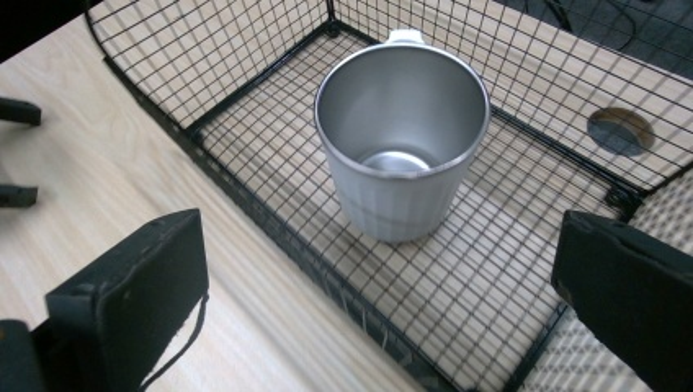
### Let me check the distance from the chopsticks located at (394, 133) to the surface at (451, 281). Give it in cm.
Not in view.

### How much distance separates the camera from the surface at (366, 103) (cm)?
24.4 centimetres.

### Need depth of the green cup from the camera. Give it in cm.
Not in the image.

### Give an estimate of the distance between the surface at (429, 124) and the surface at (247, 263). Give it in cm.
16.7 centimetres.

### Looking at this photo, what's the depth of the cup (cm)?
27.5 centimetres.

